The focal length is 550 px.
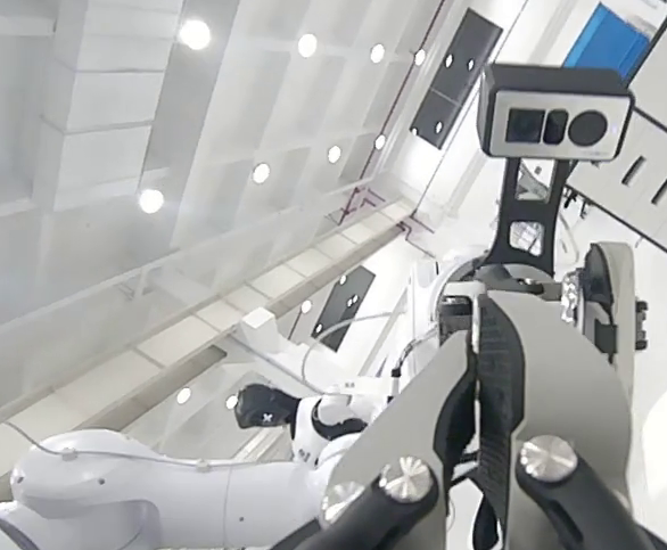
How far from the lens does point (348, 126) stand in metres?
6.371

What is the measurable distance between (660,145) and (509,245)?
2.080 metres

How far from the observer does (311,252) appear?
668.0 centimetres

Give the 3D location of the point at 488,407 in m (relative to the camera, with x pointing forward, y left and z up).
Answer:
(0.109, -0.033, -0.027)

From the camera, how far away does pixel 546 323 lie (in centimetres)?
10.2

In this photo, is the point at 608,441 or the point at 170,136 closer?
the point at 608,441

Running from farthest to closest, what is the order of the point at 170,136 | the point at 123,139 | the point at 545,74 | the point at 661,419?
the point at 170,136 > the point at 123,139 > the point at 661,419 > the point at 545,74

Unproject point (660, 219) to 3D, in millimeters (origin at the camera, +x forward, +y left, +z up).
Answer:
(2031, -1329, 247)

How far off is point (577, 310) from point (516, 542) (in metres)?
0.151

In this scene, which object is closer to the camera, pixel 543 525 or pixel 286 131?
pixel 543 525

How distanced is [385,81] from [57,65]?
3.740 meters

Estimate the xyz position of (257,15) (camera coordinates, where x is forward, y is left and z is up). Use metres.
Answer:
(4.557, 0.550, 2.009)

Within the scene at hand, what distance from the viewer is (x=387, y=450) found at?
0.313 ft

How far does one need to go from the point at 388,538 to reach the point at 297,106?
5708 millimetres

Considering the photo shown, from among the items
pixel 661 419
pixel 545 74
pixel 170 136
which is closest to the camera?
pixel 545 74

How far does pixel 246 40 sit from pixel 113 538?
14.937ft

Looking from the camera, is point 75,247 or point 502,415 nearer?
point 502,415

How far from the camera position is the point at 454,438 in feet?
0.332

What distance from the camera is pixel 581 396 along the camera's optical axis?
0.089 meters

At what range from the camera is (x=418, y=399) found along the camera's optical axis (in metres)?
0.105

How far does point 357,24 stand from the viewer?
5.549m

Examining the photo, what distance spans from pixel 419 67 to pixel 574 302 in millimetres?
6647

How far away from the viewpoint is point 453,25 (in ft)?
20.314
